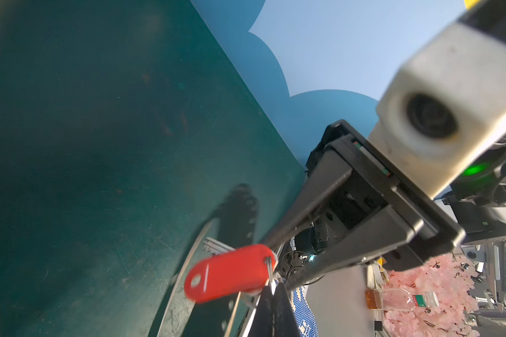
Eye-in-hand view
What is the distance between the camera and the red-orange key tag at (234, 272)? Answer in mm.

105

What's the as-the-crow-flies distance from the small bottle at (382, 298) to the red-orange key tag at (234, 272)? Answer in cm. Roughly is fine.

83

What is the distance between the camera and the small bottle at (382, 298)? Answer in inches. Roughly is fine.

28

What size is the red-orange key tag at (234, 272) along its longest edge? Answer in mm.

51

